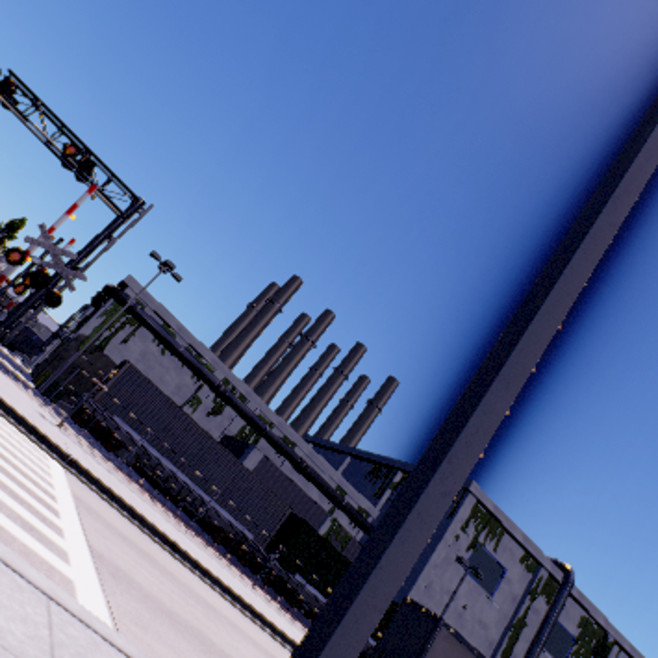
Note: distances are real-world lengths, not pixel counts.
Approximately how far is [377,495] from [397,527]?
57090 mm

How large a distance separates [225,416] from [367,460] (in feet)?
62.3

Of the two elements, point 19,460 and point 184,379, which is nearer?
point 19,460

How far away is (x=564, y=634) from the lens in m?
54.1

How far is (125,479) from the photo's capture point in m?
25.5

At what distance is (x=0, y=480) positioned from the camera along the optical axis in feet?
26.2

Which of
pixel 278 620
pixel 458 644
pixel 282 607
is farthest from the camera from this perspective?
pixel 282 607

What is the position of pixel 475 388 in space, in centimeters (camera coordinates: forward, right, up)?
(329, 79, -31)

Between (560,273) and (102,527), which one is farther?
(102,527)

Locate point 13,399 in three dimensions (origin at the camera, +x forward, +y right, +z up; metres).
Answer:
(17.03, -9.08, -1.97)

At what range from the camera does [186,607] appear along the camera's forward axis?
418 inches

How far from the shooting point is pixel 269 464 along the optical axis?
1734 inches

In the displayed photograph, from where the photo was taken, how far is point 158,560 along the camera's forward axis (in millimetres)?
13095

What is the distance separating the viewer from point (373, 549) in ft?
9.64

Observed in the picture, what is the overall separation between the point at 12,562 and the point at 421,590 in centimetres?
4709

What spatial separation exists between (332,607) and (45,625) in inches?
83.6

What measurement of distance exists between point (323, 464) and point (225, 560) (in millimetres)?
26470

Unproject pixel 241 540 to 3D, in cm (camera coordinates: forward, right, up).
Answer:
(3290, -474, -1120)

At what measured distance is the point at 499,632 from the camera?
50.7 m

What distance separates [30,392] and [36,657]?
1011 inches

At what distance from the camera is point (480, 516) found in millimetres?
50410

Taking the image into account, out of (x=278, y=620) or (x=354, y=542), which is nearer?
(x=278, y=620)

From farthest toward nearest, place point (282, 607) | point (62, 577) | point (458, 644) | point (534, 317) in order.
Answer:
point (282, 607) > point (458, 644) > point (62, 577) > point (534, 317)
